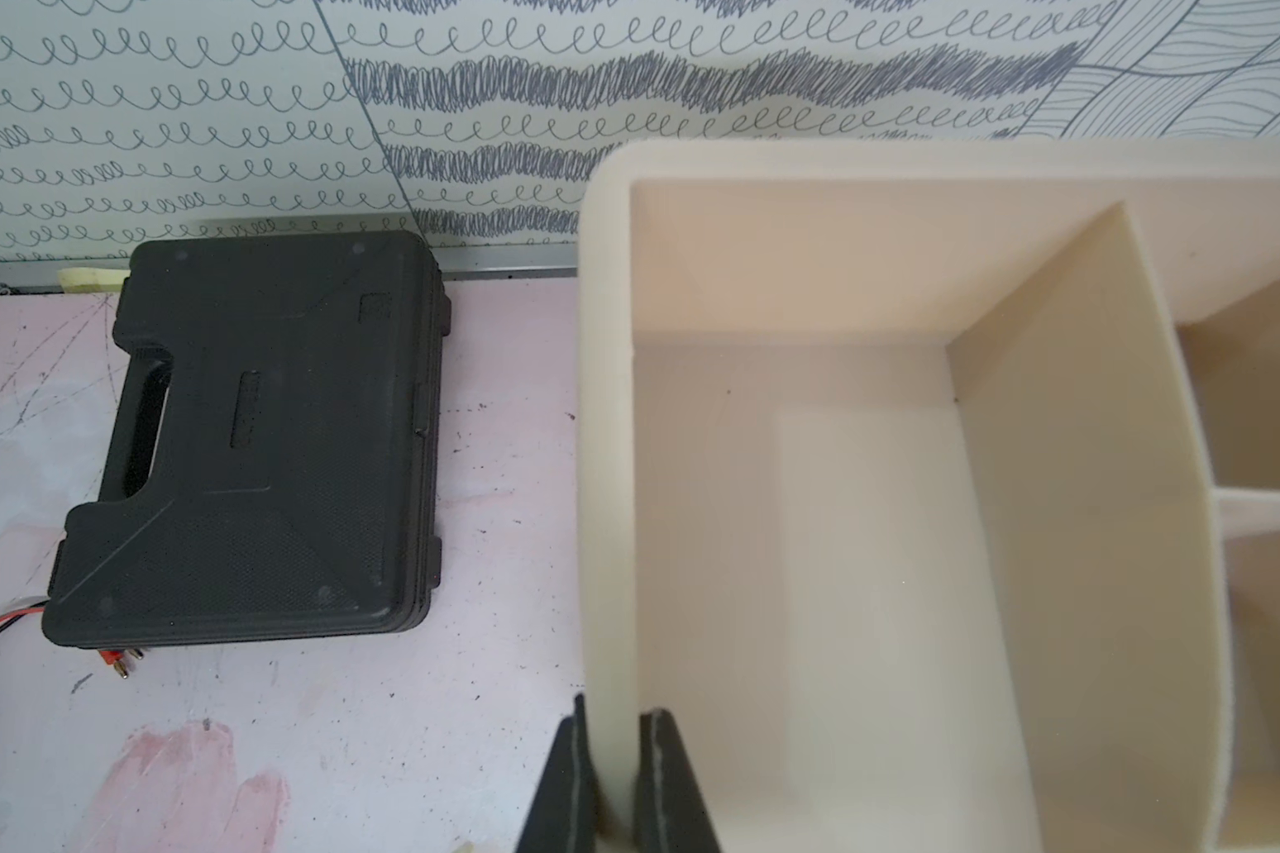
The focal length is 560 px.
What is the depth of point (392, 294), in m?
0.340
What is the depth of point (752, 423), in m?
0.168
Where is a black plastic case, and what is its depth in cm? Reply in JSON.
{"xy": [257, 520], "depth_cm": 29.8}
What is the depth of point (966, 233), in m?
0.124
